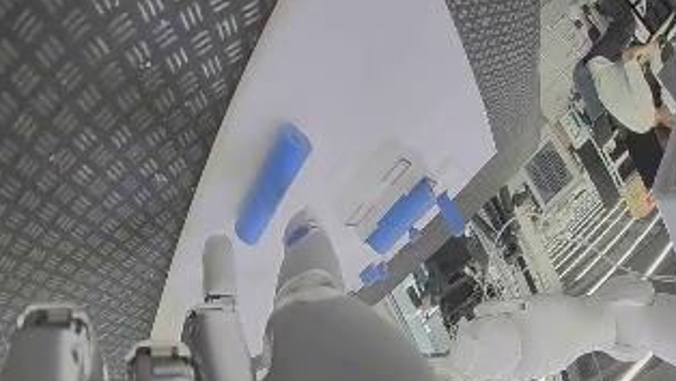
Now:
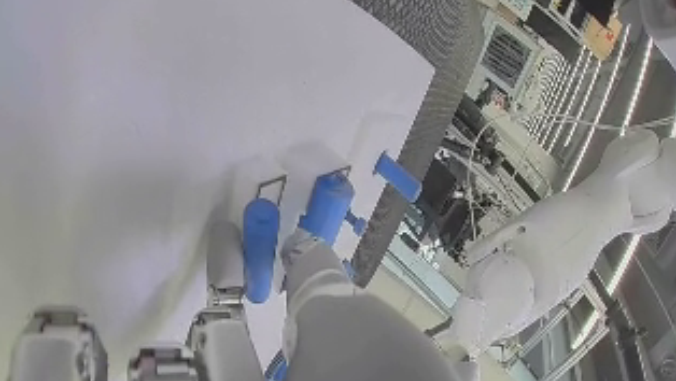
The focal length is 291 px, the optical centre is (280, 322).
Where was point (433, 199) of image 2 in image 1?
[445, 266]
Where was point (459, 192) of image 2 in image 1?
[470, 270]
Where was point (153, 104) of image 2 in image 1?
[388, 72]
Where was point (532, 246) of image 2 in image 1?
[528, 322]
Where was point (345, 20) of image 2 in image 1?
[468, 90]
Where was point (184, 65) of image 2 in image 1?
[407, 65]
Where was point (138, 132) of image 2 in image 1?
[376, 80]
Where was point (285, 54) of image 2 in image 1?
[437, 91]
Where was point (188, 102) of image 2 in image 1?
[397, 84]
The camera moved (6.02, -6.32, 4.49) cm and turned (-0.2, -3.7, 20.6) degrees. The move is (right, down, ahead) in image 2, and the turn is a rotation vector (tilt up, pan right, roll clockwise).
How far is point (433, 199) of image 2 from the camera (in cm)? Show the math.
Same point in image 1: (445, 266)
Lens distortion: too large to triangulate
Depth by eye ~ 147.9 cm
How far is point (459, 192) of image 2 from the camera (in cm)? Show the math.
Same point in image 1: (470, 270)
Lens distortion: too large to triangulate
Depth by eye ~ 142.0 cm
